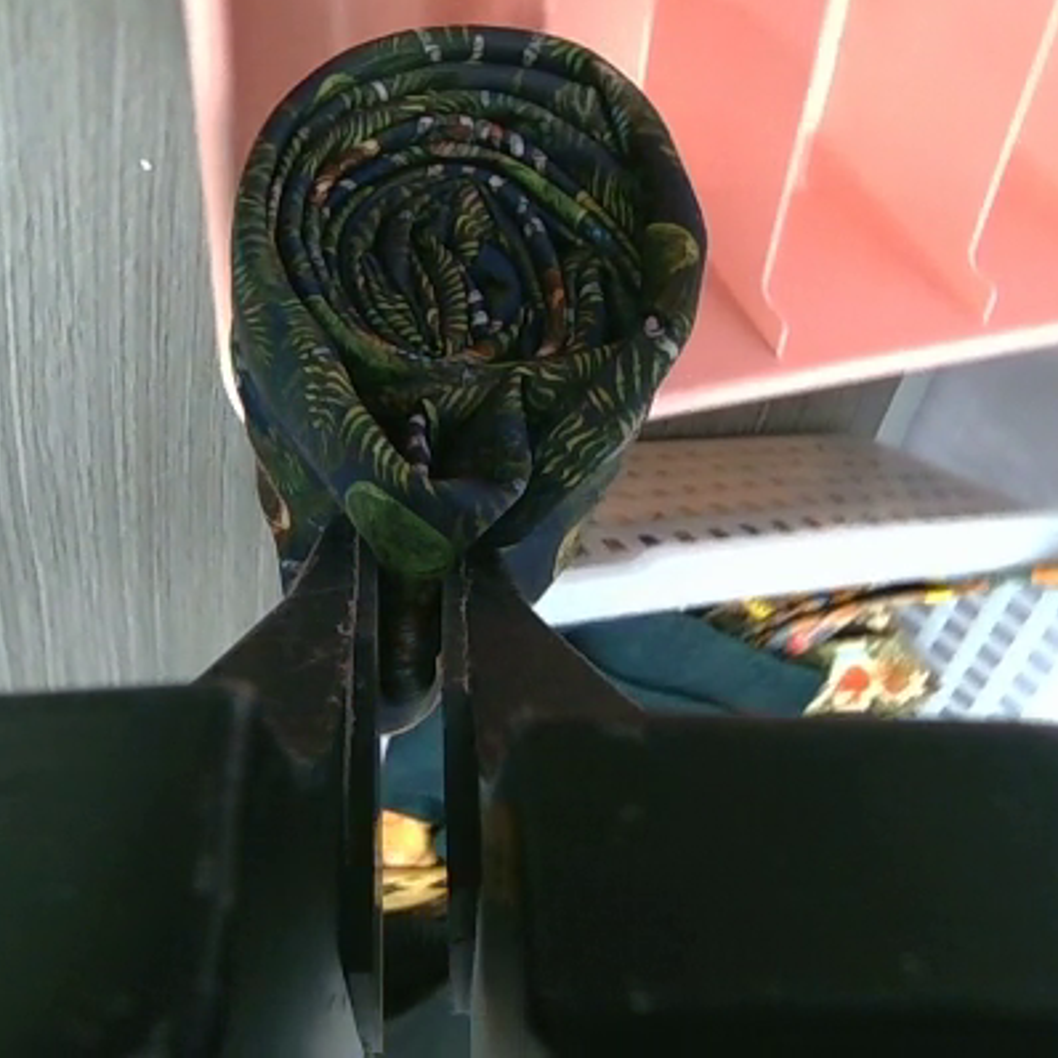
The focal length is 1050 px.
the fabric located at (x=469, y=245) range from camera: 14.6 cm
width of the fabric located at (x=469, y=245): 6.1 cm
